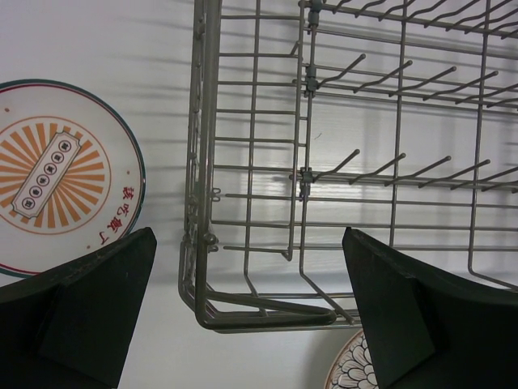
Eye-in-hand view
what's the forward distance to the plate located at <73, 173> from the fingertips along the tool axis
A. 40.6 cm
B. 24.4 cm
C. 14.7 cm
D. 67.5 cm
C
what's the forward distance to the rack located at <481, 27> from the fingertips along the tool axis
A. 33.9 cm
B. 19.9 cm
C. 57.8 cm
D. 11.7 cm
A
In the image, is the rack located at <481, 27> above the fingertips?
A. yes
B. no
A
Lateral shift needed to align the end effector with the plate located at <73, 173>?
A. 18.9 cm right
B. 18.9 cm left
B
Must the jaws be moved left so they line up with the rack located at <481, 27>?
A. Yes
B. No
B
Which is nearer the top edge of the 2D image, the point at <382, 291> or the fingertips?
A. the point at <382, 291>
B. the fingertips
B
